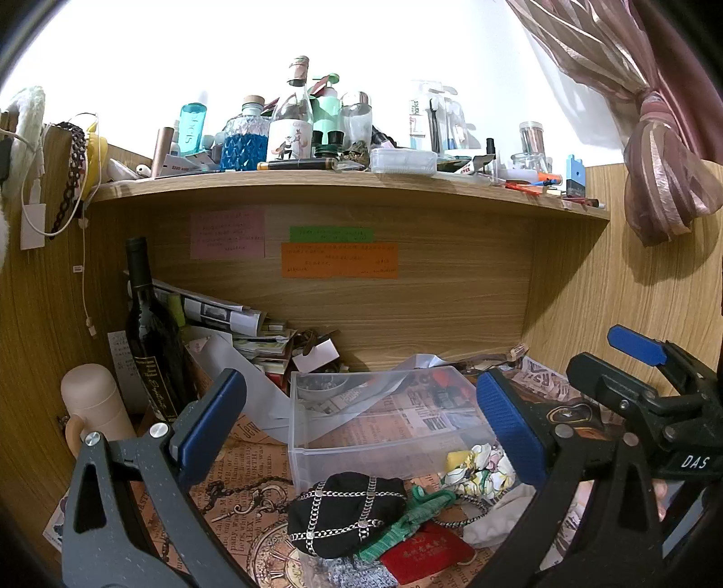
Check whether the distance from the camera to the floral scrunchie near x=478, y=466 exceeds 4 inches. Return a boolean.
true
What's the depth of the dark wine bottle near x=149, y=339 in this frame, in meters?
0.241 meters
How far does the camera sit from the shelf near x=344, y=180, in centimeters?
25.0 centimeters
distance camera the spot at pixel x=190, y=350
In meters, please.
0.299 meters
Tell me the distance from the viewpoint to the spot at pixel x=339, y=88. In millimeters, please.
422 millimeters
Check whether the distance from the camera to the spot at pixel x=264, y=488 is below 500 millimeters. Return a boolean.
true
